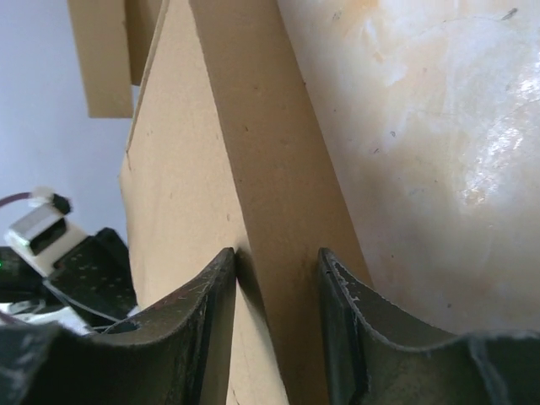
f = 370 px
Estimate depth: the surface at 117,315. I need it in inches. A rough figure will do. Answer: 16 in
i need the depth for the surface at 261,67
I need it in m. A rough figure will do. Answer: 0.18 m
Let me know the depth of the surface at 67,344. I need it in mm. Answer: 37 mm
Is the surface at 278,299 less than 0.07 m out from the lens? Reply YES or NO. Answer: NO
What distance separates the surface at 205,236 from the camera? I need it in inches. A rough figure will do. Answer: 7 in
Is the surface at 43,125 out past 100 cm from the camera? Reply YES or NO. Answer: NO
